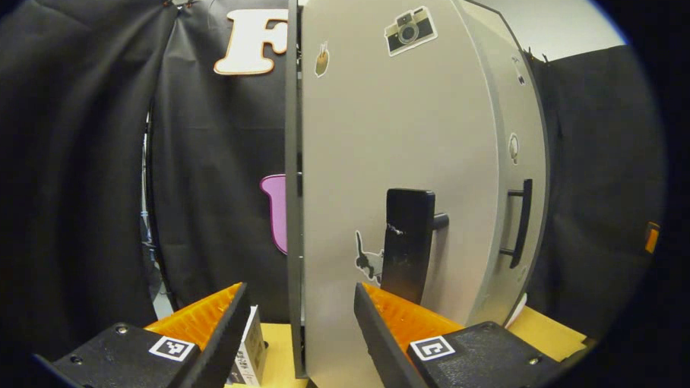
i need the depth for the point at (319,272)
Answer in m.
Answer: about 0.290 m
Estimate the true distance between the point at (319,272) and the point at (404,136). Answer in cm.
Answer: about 21.1 cm
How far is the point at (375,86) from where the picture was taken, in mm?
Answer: about 191 mm
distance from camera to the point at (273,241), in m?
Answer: about 0.681 m
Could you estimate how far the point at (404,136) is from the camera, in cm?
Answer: about 17.5 cm
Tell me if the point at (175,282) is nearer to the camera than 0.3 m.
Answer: no
